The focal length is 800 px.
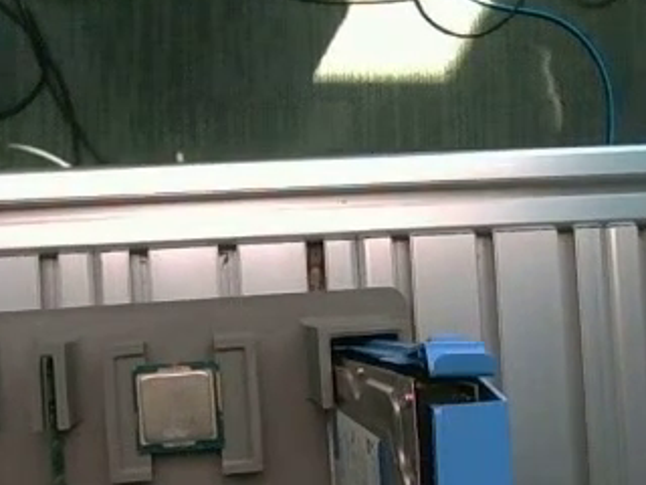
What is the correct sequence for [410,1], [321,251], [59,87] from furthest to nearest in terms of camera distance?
[410,1], [59,87], [321,251]

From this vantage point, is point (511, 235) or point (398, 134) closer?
point (511, 235)

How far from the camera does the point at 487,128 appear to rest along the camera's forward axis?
1.26m

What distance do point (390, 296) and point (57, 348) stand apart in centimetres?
14.7

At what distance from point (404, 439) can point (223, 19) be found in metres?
1.10

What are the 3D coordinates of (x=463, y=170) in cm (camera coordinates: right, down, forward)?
(6.5, -3.3, 37.8)

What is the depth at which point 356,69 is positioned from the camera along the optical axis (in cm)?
124.6

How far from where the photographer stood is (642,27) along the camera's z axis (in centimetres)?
130.8

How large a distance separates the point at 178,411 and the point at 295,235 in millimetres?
95

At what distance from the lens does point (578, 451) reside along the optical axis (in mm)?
376

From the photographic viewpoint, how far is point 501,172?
38.0 cm

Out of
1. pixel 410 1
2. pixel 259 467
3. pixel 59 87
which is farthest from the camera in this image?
pixel 410 1

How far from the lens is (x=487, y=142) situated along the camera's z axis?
1.26 metres

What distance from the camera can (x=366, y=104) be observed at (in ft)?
4.08

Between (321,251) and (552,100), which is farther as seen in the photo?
(552,100)

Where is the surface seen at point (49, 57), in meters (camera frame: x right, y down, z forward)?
(-0.409, -0.275, 1.189)

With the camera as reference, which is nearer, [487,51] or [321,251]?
[321,251]

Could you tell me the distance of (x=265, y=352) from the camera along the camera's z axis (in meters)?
0.35

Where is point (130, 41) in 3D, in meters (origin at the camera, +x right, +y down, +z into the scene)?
(-0.291, -0.301, 1.207)

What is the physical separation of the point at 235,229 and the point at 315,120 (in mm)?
884

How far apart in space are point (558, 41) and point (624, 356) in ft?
3.30

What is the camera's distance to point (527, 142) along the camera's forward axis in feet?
4.16

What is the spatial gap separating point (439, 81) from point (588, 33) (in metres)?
0.26
